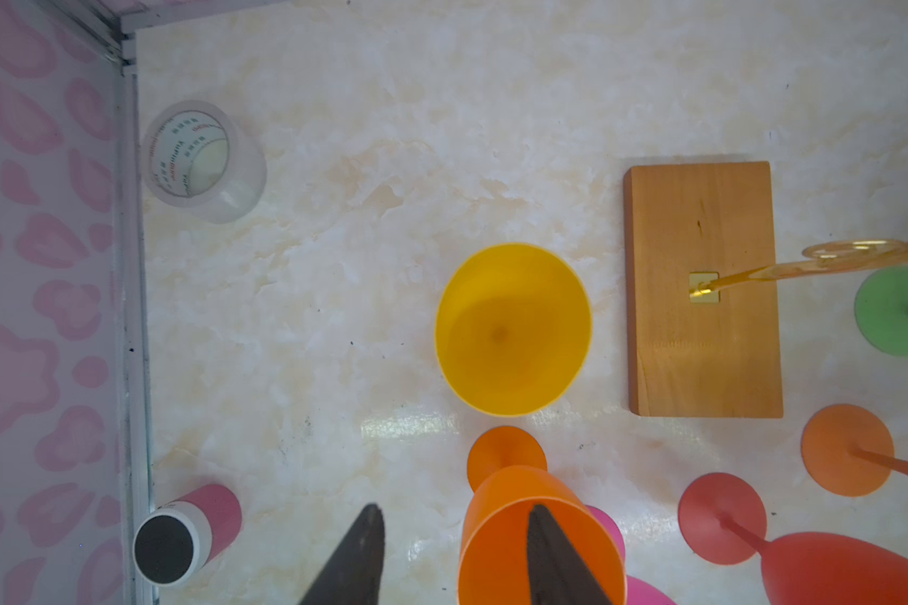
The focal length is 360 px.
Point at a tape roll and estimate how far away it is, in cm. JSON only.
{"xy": [203, 161], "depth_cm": 39.0}
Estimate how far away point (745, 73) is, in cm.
34.7
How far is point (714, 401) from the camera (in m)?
0.312
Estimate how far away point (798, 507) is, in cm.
32.1
